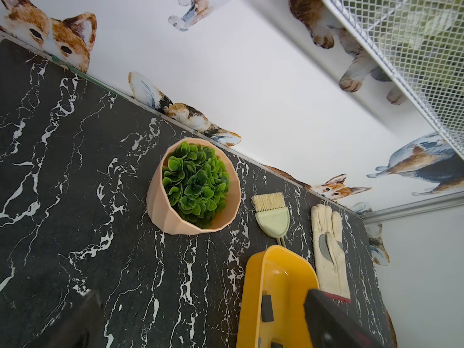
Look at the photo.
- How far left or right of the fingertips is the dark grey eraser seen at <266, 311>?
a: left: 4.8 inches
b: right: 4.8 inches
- b
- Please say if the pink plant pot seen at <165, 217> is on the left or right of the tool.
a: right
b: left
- b
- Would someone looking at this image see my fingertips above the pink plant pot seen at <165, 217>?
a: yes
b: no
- b
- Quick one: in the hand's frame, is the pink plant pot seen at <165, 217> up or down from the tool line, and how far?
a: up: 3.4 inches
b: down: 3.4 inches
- b
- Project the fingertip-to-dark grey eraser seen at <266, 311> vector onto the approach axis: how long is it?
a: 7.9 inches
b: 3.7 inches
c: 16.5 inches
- a
